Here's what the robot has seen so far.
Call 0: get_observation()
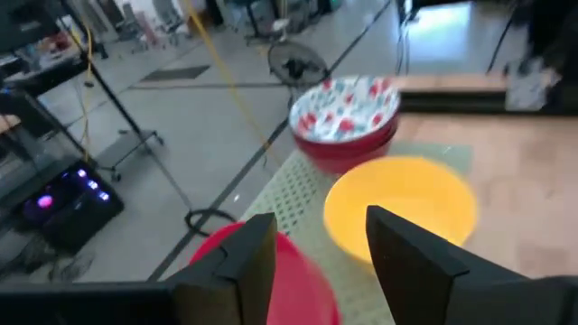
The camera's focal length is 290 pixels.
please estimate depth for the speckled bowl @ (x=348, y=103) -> About 348 millimetres
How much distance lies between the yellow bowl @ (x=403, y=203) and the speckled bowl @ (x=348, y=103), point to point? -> About 134 millimetres
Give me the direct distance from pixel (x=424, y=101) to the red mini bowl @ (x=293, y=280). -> About 562 millimetres
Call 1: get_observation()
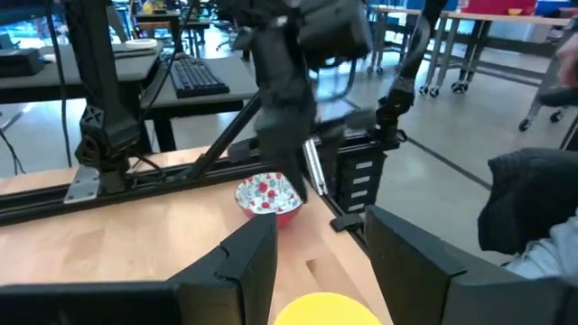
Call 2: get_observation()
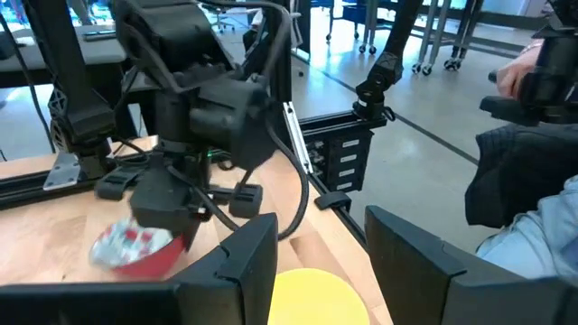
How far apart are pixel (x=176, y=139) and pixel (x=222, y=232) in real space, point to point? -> About 197 millimetres
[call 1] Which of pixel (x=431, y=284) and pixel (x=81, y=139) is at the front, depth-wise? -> Pixel (x=431, y=284)
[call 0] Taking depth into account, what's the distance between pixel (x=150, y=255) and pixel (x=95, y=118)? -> About 2615 millimetres
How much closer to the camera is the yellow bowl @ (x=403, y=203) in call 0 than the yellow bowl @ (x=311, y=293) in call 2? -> 44 millimetres
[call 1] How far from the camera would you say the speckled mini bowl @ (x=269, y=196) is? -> About 526 millimetres
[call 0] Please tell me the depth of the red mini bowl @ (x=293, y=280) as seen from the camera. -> About 187 millimetres
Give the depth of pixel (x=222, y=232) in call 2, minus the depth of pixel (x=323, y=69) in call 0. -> -1833 millimetres
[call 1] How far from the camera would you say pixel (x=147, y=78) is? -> About 862 millimetres
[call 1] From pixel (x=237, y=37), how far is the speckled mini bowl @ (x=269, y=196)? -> About 280 millimetres
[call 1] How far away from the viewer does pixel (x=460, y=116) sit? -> About 3116 millimetres
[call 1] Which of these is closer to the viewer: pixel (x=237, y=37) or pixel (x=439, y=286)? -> Pixel (x=439, y=286)
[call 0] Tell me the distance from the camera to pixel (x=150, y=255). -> About 1741 millimetres
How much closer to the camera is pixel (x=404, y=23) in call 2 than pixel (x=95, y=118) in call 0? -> 2923 millimetres
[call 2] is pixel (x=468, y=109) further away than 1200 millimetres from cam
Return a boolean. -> True
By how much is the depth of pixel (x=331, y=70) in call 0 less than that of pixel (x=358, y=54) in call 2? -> 1622 millimetres
